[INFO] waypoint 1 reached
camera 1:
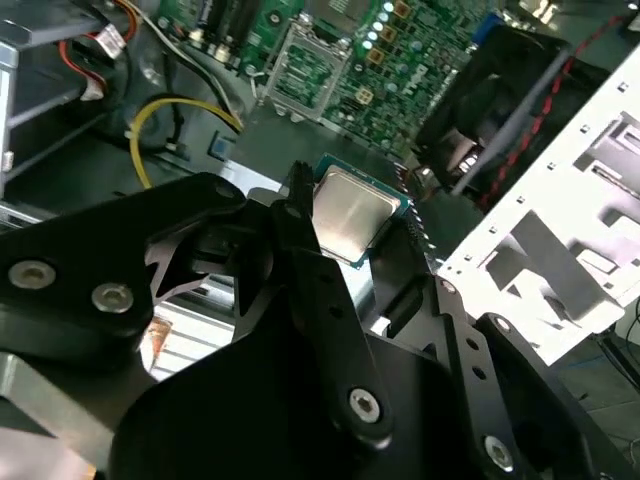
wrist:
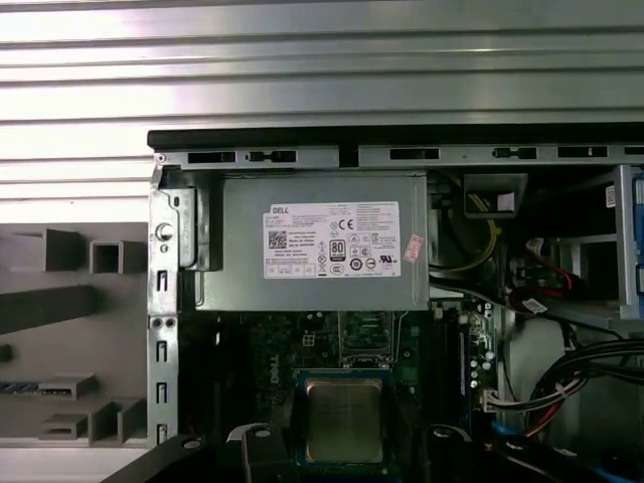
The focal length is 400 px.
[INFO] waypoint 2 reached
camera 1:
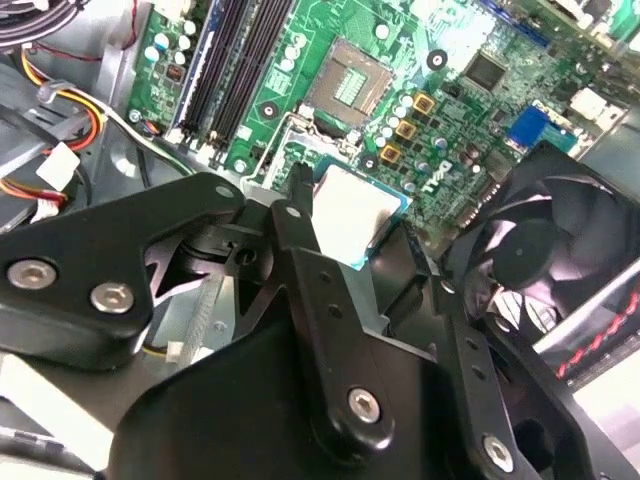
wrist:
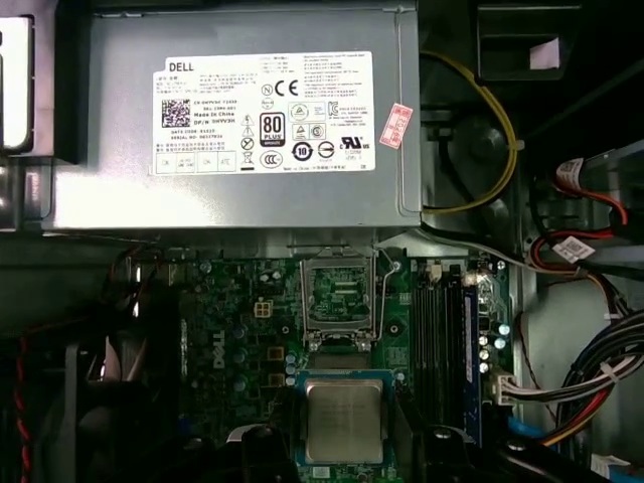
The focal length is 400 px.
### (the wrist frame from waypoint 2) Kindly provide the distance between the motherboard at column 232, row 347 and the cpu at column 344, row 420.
Estimated: 14.3 centimetres.

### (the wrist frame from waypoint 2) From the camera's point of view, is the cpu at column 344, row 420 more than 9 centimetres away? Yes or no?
Yes

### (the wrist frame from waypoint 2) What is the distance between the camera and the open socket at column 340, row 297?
I'd estimate 27.4 centimetres.

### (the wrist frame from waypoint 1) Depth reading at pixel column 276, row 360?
Close to 36.5 centimetres.

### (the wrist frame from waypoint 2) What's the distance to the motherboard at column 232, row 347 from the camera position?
Approximately 27.5 centimetres.

